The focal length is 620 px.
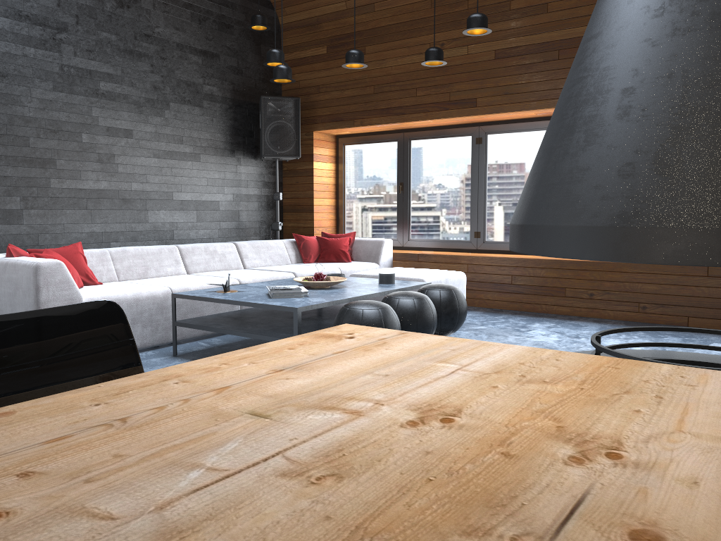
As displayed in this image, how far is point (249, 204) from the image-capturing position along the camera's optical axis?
24.4 ft

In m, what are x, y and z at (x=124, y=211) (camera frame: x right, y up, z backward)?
(-2.29, 0.56, -6.07)

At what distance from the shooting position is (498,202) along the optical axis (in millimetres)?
6769

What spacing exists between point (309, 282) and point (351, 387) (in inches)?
139

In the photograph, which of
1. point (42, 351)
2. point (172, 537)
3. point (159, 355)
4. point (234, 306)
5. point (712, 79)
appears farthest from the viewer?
point (234, 306)

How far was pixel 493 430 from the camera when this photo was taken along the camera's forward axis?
71cm

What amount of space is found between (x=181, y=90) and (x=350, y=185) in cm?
235

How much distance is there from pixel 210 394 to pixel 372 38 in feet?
22.0

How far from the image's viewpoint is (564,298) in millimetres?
5961

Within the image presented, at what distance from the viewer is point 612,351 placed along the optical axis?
1.88 m

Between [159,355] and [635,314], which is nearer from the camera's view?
[159,355]

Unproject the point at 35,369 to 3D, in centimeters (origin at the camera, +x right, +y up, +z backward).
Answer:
(-49, -15, -95)

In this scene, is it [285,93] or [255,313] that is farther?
[285,93]

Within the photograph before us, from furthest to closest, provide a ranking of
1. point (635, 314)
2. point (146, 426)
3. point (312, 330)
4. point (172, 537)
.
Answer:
point (635, 314) > point (312, 330) > point (146, 426) > point (172, 537)

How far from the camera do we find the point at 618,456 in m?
0.64

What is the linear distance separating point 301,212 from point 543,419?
281 inches

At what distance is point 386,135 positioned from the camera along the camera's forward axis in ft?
24.6

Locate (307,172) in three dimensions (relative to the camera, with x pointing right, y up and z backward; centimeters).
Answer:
(-65, 118, -766)

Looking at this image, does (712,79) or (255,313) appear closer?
(712,79)

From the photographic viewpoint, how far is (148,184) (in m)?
6.28

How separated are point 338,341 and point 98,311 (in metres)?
0.43

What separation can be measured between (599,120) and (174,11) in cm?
583

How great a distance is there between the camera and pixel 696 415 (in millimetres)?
769
